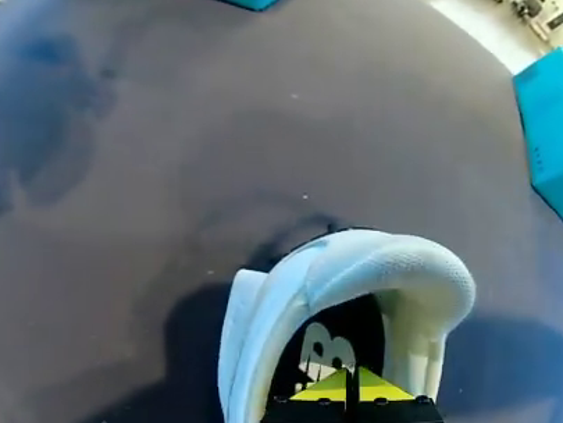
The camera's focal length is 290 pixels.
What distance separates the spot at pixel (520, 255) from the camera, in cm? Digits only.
24.2
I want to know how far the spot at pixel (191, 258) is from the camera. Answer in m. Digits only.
0.167
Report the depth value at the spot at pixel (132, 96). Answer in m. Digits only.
0.194
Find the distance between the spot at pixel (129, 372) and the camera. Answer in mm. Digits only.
135
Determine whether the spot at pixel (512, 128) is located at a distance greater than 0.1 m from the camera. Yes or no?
Yes
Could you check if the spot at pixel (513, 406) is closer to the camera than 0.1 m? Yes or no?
No
